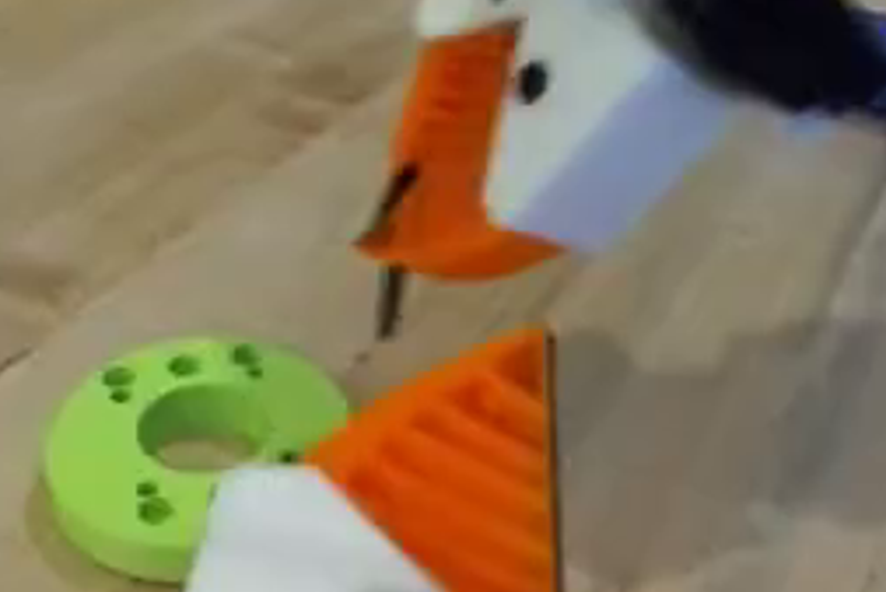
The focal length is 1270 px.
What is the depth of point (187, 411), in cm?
38.6
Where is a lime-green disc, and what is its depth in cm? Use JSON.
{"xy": [201, 404], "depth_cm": 38.7}
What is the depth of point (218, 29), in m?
0.612
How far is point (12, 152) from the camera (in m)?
0.506
